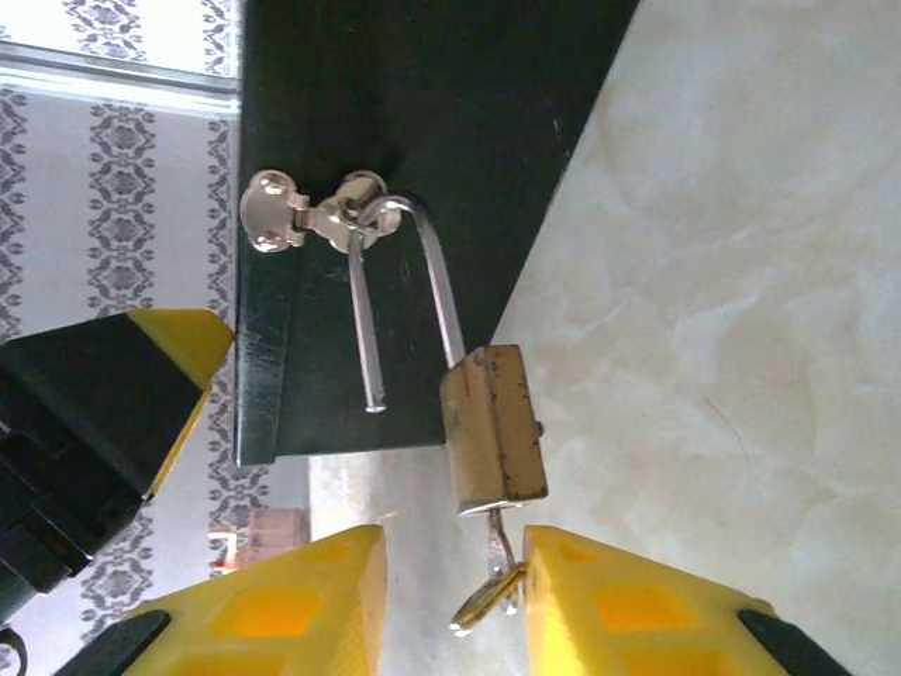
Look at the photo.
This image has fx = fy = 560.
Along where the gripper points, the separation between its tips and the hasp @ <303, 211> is 7 cm.
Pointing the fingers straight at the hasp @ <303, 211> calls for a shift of 4 cm left and 4 cm up.
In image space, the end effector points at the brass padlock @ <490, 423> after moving up.
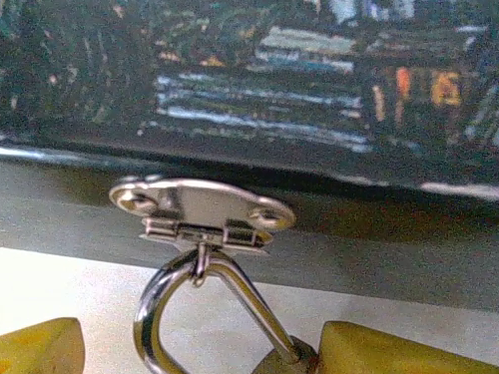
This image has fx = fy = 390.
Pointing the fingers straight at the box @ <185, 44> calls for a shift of 0 cm left and 7 cm up.
